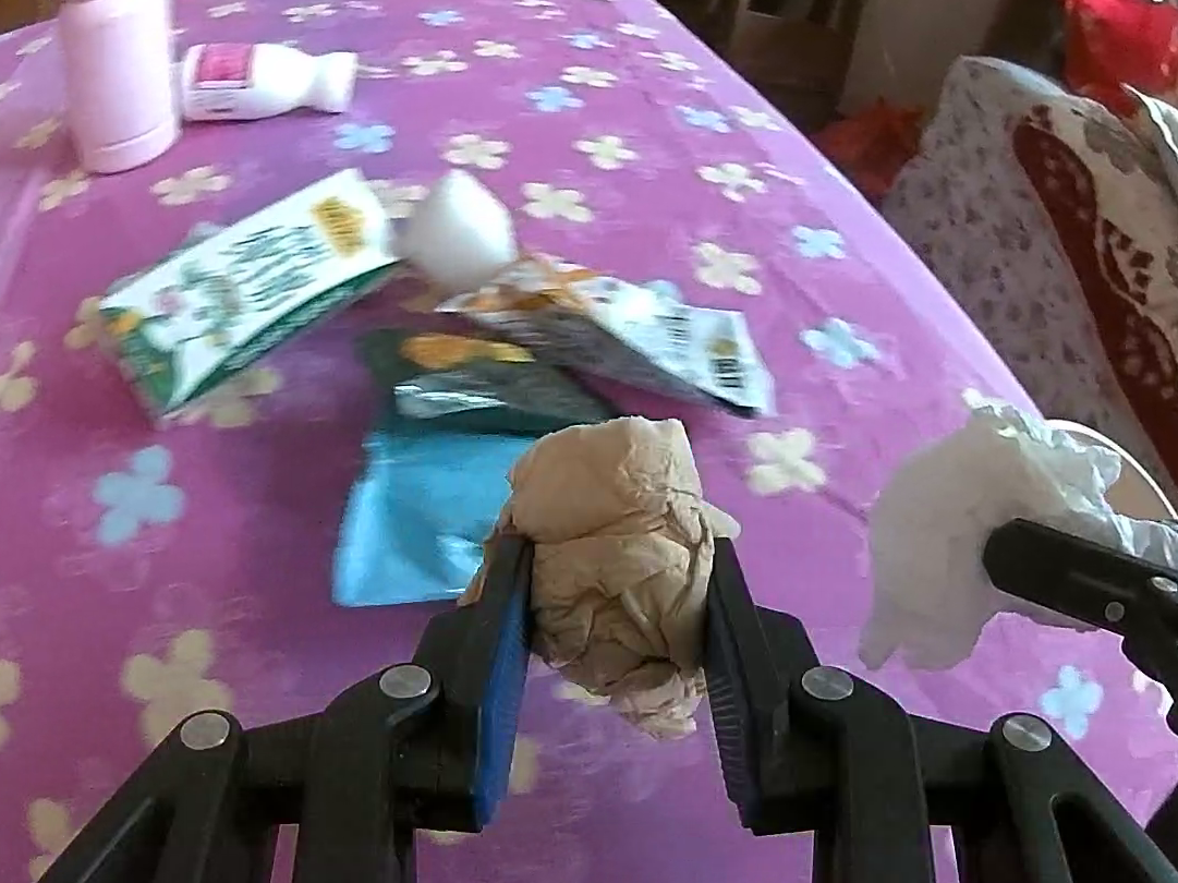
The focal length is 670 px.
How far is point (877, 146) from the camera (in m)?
1.277
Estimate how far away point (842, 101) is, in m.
1.500
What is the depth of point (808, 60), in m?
1.379
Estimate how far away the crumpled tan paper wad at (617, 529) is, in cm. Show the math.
Physical size: about 4.7 cm
Opposite edges: (577, 686), (646, 419)
Apparent size = sqrt((646 - 577)^2 + (686 - 419)^2) = 276 px
Depth = focal length * physical size / apparent size = 670 * 4.7 / 276 = 11.4 cm
